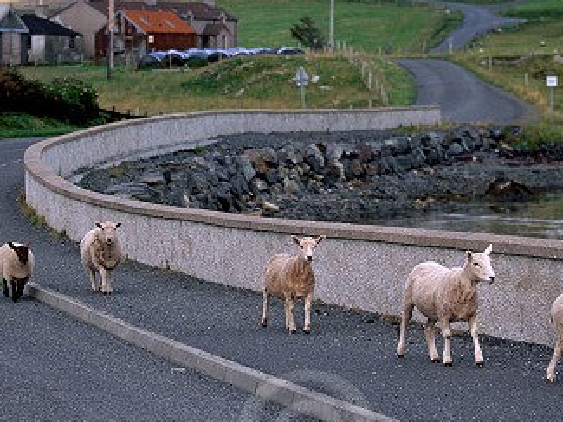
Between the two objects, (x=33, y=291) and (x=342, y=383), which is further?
(x=33, y=291)

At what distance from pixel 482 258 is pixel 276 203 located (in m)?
37.7

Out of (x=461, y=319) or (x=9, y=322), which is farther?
(x=9, y=322)

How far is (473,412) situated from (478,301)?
373 centimetres

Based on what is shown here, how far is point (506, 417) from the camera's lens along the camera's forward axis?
11.5 metres

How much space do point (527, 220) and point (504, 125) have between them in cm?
2317

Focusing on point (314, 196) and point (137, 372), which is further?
point (314, 196)

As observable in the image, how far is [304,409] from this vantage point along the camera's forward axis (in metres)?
11.9

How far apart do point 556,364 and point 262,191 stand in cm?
3854

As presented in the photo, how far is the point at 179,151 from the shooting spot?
51.7 m

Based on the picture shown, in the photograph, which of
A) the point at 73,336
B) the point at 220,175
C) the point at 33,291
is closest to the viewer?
the point at 73,336

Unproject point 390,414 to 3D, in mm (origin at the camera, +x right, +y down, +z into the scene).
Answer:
(890, 1659, 11568)

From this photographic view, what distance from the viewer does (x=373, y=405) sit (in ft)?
39.2

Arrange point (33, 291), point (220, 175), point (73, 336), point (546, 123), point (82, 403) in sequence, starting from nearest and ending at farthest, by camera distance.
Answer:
point (82, 403), point (73, 336), point (33, 291), point (220, 175), point (546, 123)

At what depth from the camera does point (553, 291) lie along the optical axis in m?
15.1

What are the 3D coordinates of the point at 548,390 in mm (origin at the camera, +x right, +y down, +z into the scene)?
(2415, 1624, 12804)

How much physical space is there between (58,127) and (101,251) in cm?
4773

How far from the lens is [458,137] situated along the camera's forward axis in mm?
67721

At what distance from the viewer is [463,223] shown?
4723cm

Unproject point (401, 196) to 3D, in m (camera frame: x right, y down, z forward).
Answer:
(4.68, -0.58, 55.45)

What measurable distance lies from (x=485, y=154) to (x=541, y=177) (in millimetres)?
5802

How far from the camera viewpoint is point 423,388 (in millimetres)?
12876

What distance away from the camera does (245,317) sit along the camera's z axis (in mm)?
18161
